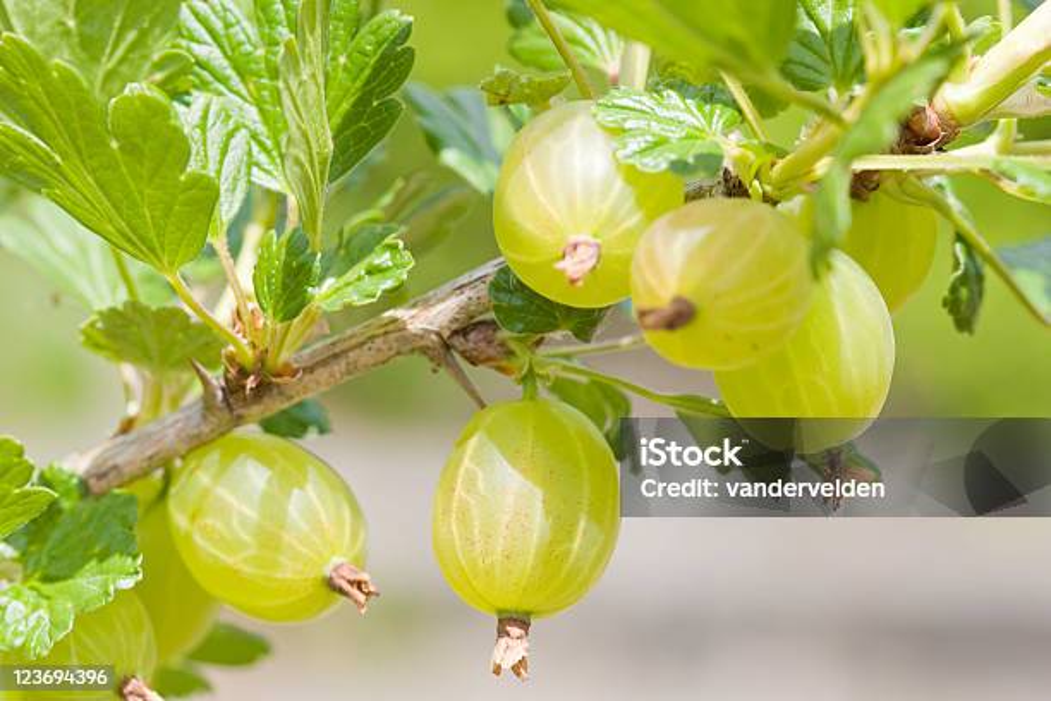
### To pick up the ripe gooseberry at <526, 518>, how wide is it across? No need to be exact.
0.02 m

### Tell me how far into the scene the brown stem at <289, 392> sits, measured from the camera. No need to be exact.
0.21 m

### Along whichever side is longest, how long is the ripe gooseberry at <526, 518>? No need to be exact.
0.03 m

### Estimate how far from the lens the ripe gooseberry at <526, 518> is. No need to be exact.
0.19 m

